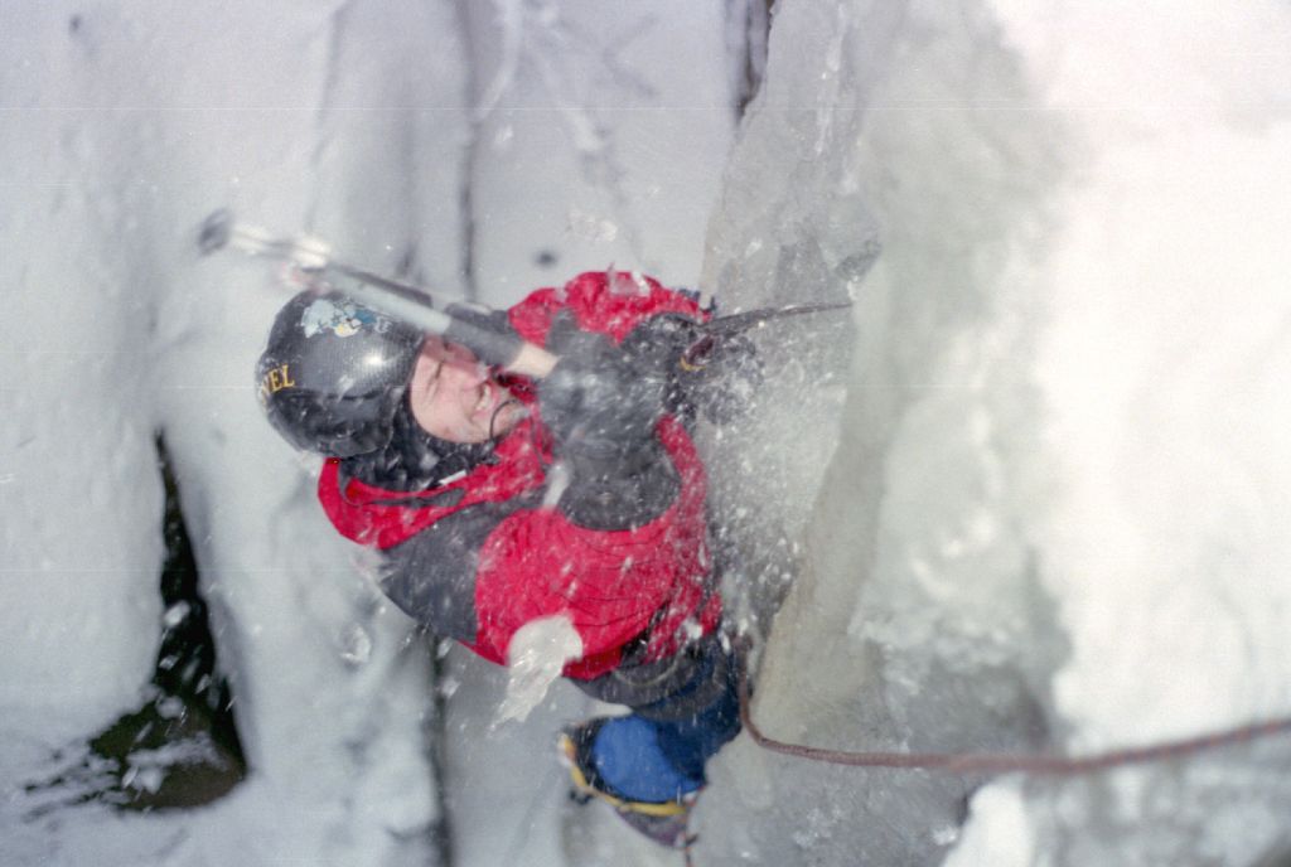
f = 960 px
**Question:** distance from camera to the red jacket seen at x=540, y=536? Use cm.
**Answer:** Roughly 134.9 centimeters from the viewpoint.

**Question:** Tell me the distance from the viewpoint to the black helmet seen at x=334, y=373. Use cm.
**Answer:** It's 132.1 centimeters away.

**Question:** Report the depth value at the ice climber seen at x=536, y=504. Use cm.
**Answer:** Its depth is about 144.4 centimeters.

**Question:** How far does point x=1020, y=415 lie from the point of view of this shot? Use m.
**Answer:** 0.873 meters, roughly.

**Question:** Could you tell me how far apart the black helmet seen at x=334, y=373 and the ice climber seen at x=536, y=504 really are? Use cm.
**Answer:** My estimate is 34.9 centimeters.

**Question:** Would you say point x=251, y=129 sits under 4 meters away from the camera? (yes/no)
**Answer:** Yes.

